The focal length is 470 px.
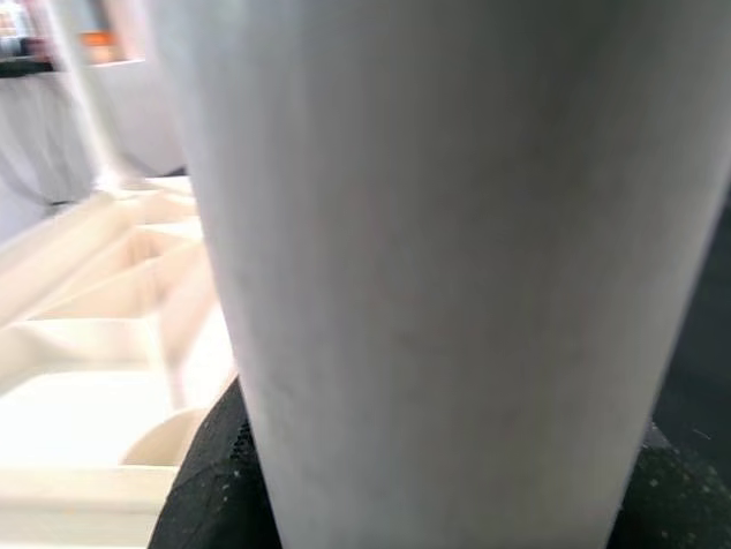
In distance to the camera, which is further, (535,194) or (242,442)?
(242,442)

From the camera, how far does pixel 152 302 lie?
0.987 ft

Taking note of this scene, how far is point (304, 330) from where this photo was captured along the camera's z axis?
0.051 metres

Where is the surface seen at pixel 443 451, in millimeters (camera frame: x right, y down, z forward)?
(9, 20, 53)

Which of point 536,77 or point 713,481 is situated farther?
point 713,481

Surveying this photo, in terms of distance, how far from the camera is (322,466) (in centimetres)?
5.8

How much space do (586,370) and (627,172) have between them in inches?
0.81

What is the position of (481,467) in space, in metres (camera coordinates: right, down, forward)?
(0.013, 0.022, 0.053)

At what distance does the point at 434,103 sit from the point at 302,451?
0.043 m

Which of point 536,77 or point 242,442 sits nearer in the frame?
point 536,77

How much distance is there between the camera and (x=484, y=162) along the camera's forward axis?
0.040m

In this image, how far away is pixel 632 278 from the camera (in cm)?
4.6

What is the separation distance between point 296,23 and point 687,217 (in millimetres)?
41

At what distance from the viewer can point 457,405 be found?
0.050 m

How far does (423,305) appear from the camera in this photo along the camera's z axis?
0.149ft

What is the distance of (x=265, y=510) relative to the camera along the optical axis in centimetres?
6.2

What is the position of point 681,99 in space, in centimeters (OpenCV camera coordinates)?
(2.7, -1.5, 4.0)

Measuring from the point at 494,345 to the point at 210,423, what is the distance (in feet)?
0.149

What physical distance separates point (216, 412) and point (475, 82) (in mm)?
59

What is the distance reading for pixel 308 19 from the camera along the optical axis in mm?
38
